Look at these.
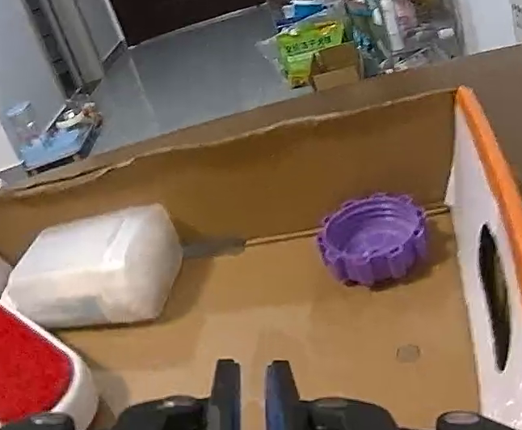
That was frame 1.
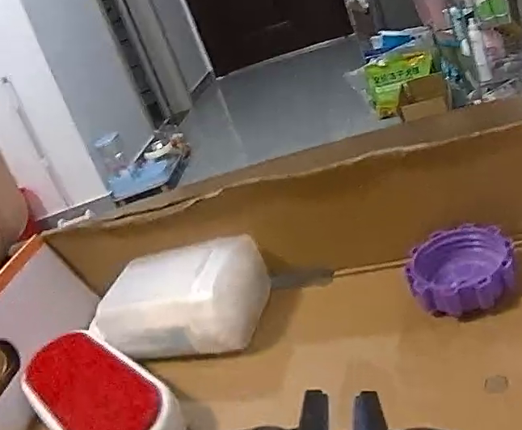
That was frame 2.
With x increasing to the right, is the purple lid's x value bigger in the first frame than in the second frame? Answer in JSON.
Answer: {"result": "no"}
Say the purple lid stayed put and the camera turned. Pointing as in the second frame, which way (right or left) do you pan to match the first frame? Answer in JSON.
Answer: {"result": "right"}
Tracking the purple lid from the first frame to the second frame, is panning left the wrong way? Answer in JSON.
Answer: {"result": "yes"}
